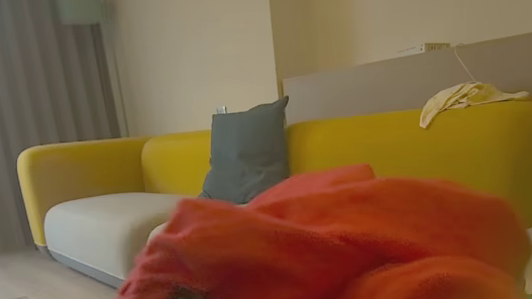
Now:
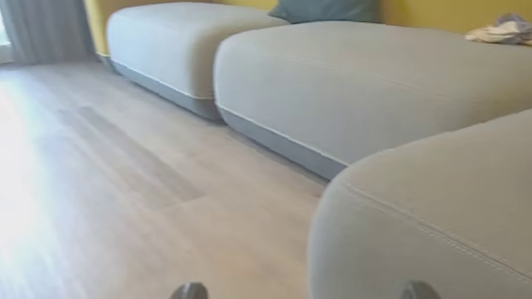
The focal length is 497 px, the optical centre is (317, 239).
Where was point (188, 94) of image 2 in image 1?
[121, 277]
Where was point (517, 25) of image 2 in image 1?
hidden
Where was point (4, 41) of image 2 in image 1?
out of view
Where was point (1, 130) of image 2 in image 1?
out of view
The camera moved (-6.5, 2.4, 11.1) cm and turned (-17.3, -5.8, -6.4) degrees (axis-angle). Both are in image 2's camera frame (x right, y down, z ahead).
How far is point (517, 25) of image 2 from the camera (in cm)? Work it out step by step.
In image 1: hidden, so can't triangulate
Estimated depth ≈ 121.0 cm
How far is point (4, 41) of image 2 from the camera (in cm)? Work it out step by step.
In image 1: out of view, so can't triangulate
Estimated depth ≈ 284.3 cm
